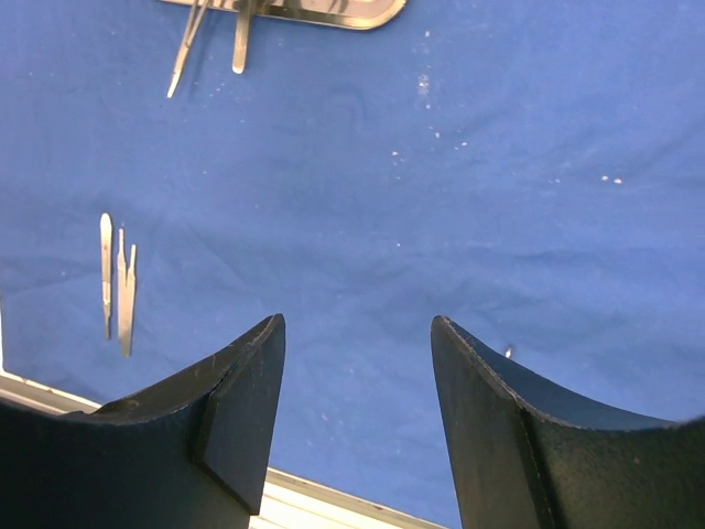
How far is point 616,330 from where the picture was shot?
0.299 meters

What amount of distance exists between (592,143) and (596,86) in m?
0.035

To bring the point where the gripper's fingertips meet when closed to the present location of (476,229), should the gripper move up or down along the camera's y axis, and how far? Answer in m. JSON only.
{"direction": "up", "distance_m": 0.048}

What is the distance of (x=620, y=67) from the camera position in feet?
0.882

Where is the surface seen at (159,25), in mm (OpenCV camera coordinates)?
(-169, -206, 359)

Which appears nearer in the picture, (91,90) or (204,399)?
(204,399)

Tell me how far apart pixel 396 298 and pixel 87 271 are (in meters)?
0.325

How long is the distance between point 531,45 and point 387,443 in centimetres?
32.7

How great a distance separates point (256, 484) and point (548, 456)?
0.251 feet

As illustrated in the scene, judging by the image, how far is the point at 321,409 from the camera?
392mm

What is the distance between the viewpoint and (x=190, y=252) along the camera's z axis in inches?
15.58

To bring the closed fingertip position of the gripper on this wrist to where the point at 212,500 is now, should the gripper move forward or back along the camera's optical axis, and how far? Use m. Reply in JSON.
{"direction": "back", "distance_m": 0.072}

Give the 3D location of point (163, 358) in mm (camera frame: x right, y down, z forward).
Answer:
(-200, 88, 435)

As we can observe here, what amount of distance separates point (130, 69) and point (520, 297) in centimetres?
37.8

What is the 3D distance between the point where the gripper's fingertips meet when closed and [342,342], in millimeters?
225

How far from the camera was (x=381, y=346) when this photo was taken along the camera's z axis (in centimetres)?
36.0

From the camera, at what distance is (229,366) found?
9.5 cm

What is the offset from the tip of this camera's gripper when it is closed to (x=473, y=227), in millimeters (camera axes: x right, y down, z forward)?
(83, -50, 166)

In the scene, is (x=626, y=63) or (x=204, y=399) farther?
(x=626, y=63)

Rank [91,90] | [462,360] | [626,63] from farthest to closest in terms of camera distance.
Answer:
[91,90], [626,63], [462,360]

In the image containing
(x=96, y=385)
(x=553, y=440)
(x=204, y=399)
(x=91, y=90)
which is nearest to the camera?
(x=553, y=440)

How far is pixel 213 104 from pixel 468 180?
0.720ft

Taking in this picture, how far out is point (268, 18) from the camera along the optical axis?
1.085ft

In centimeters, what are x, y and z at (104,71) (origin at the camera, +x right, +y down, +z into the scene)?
(-23.1, -18.0, 38.5)

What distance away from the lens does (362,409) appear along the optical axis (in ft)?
1.244

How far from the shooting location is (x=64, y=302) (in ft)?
1.519
